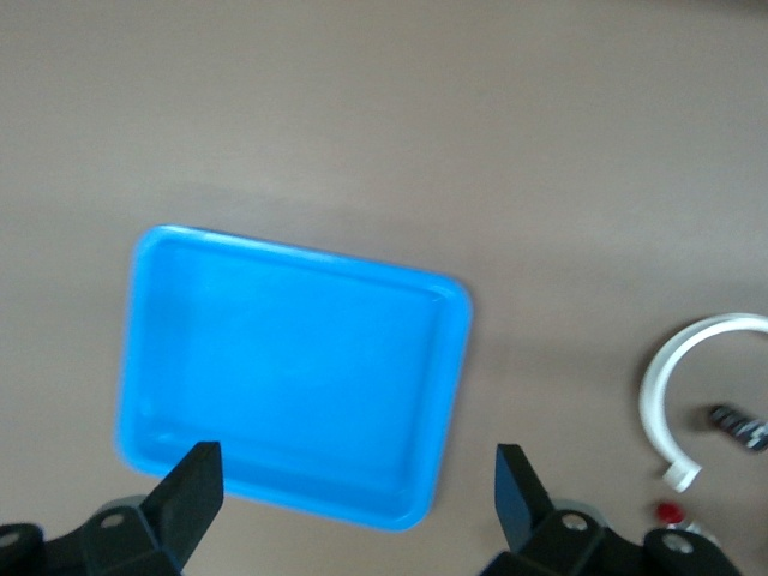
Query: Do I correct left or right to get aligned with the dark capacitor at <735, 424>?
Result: Right
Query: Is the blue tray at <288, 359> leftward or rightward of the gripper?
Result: Left
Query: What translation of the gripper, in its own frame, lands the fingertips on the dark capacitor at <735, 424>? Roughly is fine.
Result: Right by 33 cm, down by 8 cm and forward by 25 cm
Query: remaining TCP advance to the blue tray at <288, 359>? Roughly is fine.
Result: 32 cm
